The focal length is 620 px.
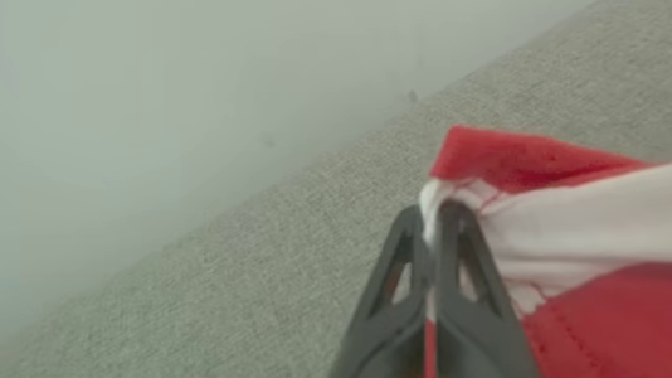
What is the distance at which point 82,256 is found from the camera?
38.7cm

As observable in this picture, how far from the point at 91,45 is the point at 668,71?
0.28 meters

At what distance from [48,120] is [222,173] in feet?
0.32

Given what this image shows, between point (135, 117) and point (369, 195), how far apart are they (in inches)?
8.04

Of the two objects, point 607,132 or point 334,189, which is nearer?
point 607,132

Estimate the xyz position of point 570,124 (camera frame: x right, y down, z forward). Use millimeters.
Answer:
(74, -21, 186)

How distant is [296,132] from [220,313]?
22.3 centimetres

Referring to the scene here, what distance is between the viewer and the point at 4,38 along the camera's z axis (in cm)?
31.9

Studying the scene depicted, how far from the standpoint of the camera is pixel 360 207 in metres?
0.20

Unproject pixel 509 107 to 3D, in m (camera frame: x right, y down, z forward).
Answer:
(0.061, -0.029, 0.210)

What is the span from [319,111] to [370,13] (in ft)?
0.23

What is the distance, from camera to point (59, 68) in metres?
0.33

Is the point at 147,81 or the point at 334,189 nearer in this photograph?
the point at 334,189

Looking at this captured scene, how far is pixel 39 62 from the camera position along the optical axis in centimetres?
32.9

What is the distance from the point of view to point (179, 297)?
197 mm

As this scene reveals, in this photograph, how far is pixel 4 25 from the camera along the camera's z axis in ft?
1.04

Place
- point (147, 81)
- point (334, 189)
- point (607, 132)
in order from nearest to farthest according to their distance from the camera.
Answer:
point (607, 132), point (334, 189), point (147, 81)

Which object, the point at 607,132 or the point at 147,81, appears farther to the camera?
the point at 147,81

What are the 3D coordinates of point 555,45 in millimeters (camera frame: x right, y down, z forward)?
(86, -56, 232)

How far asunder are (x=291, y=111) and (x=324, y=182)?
0.575 feet

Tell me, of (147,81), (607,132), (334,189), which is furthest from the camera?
(147,81)

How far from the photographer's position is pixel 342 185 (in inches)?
8.36

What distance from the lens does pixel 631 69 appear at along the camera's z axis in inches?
7.70
